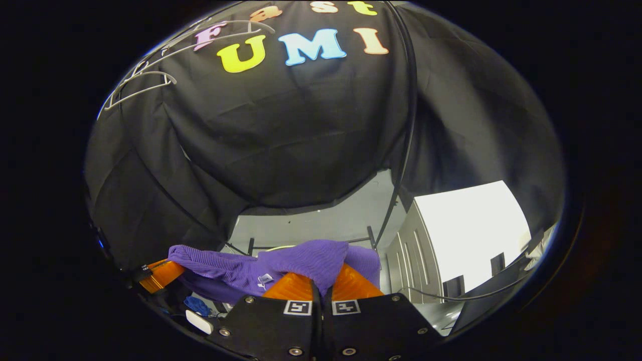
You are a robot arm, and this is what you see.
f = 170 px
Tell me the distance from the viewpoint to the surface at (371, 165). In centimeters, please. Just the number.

104.1

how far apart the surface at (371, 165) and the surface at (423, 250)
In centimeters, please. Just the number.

79.3

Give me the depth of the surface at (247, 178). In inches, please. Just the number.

37.3

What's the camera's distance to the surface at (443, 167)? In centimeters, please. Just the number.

65.7

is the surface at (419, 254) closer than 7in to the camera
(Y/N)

N

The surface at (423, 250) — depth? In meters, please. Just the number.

0.332

